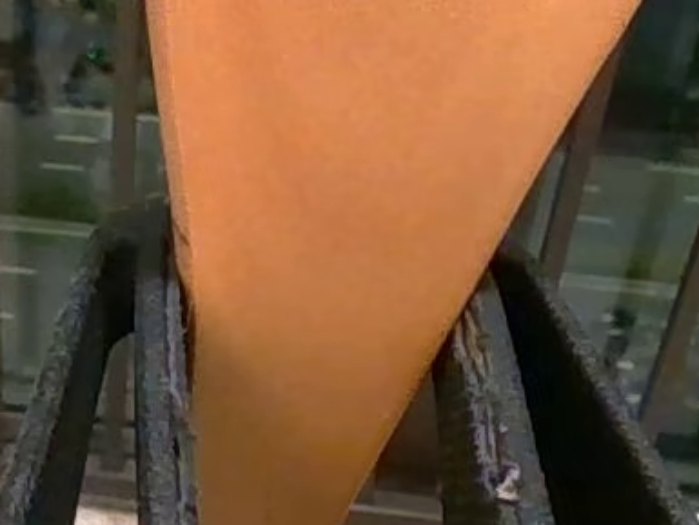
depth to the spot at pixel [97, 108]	1004 mm
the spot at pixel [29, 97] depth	996 mm
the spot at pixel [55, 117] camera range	1008 mm
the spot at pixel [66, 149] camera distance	1026 mm
